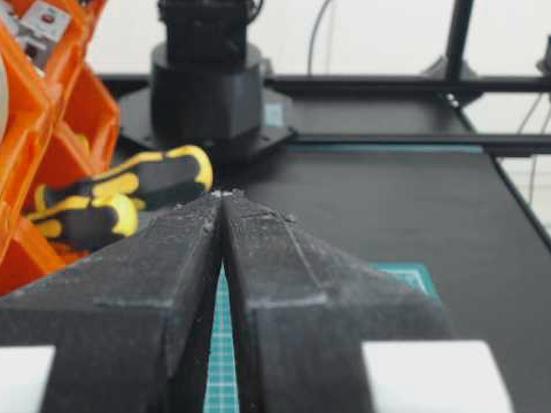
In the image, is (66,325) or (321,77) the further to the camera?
(321,77)

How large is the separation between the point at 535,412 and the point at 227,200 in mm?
419

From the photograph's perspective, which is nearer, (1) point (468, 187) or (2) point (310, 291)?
(2) point (310, 291)

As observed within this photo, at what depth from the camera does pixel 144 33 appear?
1773 millimetres

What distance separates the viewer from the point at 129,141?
0.76 metres

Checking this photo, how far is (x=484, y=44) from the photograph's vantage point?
1.93m

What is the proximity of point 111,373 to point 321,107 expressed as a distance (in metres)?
0.82

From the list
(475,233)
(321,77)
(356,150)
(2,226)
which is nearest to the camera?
(2,226)

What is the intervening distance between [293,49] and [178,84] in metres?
1.24

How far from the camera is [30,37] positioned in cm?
35.0

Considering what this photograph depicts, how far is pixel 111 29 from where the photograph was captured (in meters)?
1.76

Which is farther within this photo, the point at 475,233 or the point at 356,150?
the point at 356,150

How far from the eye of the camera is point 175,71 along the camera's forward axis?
0.73 metres

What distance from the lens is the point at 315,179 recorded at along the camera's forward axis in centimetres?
74.4

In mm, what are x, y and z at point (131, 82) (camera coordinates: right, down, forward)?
(-179, -155, 894)

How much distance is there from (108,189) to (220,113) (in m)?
0.37

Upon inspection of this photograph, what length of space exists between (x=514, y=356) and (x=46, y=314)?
1.695 feet

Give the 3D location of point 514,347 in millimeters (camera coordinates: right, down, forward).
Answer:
(178, 105, 558)

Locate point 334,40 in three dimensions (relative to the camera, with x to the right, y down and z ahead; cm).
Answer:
(15.6, -43.8, 192.4)

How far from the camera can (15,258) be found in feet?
1.08

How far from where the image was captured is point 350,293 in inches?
3.86

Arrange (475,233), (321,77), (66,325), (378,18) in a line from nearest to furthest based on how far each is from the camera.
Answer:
(66,325)
(475,233)
(321,77)
(378,18)

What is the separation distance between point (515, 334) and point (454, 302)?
5.3 cm
